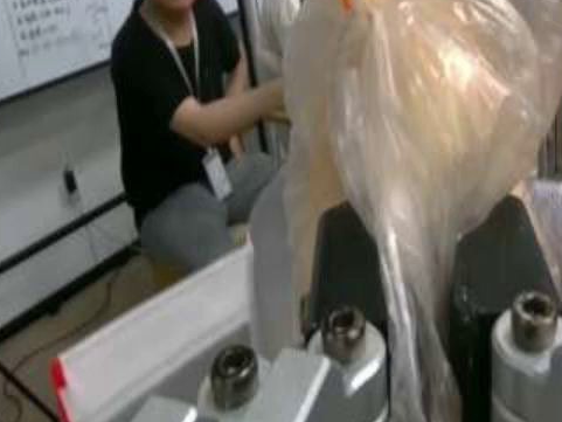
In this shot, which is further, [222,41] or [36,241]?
[36,241]

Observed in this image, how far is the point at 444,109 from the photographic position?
119 millimetres

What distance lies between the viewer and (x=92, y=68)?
2.527 m

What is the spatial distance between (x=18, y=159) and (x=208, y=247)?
118.1 centimetres

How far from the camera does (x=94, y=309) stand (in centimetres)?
267.5

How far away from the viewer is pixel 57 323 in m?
2.656

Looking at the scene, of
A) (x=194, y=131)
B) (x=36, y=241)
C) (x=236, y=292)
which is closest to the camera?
(x=236, y=292)

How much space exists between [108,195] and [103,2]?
70.8 cm

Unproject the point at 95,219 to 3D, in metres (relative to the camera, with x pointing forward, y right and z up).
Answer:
(2.766, -0.835, -0.021)

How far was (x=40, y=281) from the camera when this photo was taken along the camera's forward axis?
2.699 metres

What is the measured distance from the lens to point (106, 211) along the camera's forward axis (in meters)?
2.772

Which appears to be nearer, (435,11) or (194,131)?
(435,11)

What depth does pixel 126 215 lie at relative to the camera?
9.618 feet

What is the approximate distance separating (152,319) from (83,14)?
2.322 m

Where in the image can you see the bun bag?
[443,37]

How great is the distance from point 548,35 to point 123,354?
280mm

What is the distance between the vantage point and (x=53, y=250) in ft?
8.933

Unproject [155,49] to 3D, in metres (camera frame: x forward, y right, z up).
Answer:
(1.727, -0.362, 0.359)
